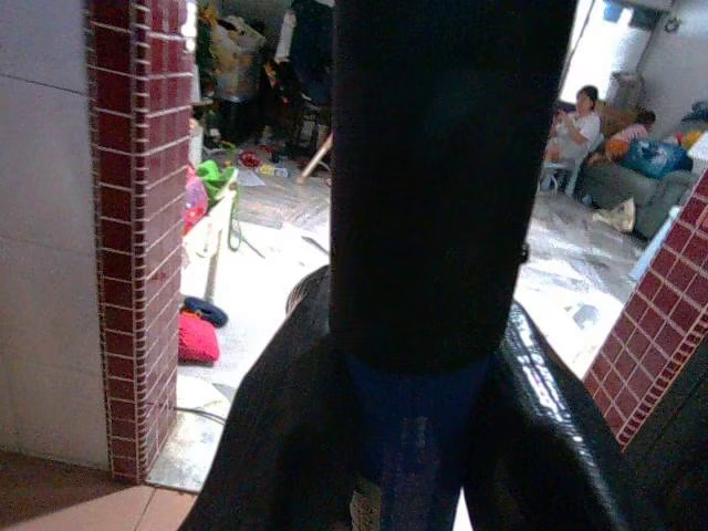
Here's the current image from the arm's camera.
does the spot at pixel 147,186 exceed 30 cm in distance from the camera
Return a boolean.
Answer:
True
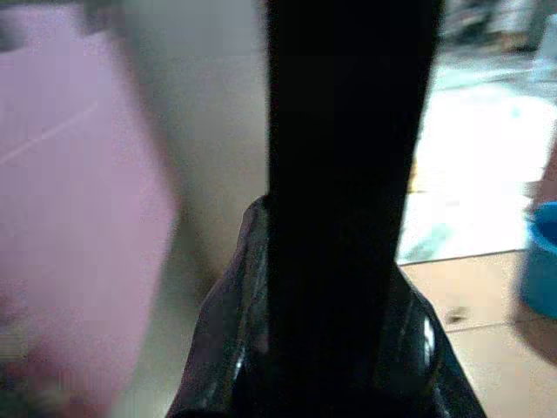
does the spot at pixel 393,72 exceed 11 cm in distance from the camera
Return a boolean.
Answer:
False
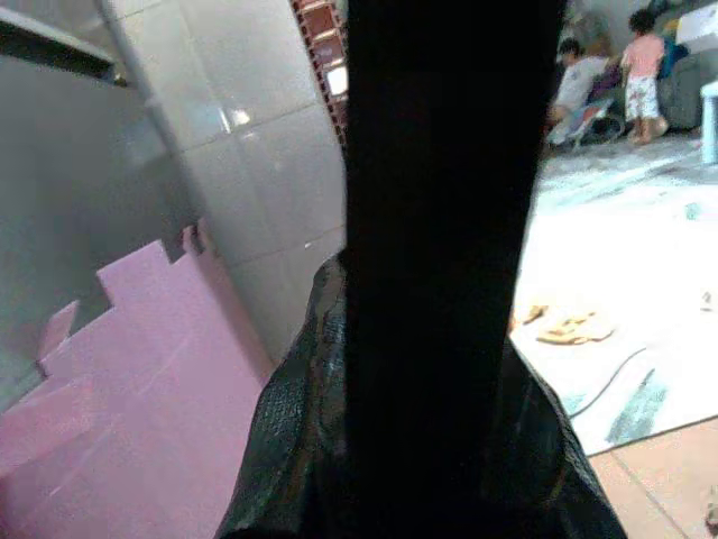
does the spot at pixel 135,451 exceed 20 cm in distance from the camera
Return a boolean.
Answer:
True
